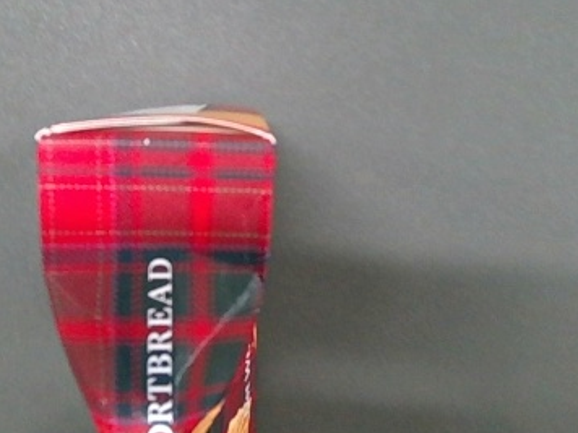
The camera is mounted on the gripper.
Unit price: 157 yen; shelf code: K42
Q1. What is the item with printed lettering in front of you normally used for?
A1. It is normally used to package and hold shortbread.

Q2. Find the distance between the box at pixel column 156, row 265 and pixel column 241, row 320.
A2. 19mm.

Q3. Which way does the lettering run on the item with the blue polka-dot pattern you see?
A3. The item has a red and dark tartan pattern, not blue polka dots, and its lettering runs along its length, reading upwards in the photo.

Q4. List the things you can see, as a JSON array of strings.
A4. ["tartan shortbread box", "dark grey surface"]

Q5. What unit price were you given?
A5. The unit price is 157 yen.

